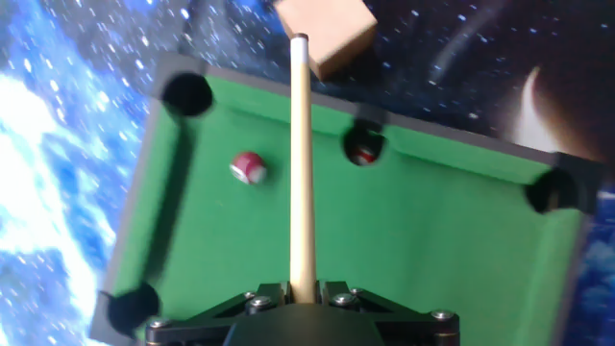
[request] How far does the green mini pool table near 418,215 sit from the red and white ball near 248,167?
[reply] ~13.6 centimetres
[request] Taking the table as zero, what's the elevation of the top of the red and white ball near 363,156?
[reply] ~3.5 centimetres
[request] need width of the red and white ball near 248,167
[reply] ~2.6 centimetres
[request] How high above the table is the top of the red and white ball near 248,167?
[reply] ~7.4 centimetres
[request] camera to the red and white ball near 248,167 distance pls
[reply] ~32.6 centimetres
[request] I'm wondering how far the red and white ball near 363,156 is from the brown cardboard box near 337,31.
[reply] ~10.2 centimetres
